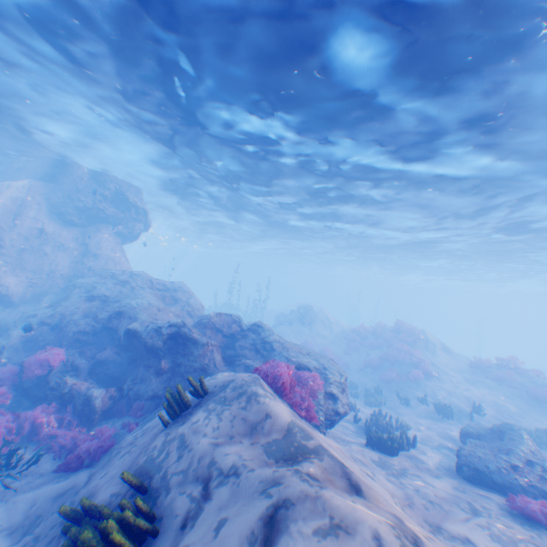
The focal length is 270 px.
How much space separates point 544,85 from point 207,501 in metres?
13.2

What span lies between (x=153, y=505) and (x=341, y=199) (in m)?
18.7

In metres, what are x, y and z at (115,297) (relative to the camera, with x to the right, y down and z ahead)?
(-8.75, 1.30, 15.18)

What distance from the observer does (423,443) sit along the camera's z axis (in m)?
12.3

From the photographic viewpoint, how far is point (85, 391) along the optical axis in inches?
367

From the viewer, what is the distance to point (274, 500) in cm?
358

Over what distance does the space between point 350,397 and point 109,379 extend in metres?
15.3

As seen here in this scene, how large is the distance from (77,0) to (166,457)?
38.8 feet

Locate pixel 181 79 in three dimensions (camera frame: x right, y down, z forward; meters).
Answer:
(-3.36, -7.07, 9.99)

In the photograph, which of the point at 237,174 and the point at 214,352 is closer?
the point at 214,352

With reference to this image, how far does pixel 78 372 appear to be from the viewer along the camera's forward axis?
33.4 ft

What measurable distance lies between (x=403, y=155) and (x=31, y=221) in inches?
891

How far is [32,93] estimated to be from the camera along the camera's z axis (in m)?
12.2

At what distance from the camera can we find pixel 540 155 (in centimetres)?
1121

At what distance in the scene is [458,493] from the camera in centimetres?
754

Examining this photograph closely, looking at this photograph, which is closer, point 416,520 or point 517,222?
point 416,520

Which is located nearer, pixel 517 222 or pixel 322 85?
pixel 322 85

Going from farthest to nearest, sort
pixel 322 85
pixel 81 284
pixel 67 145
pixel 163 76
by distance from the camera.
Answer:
pixel 67 145 > pixel 81 284 > pixel 163 76 > pixel 322 85

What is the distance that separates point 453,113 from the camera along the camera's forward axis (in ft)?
31.6

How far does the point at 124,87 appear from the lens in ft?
35.7

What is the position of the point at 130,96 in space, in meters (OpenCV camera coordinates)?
(-5.95, -7.37, 11.37)

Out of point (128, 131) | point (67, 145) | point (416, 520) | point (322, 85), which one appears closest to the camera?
point (416, 520)

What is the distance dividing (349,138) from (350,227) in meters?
14.8
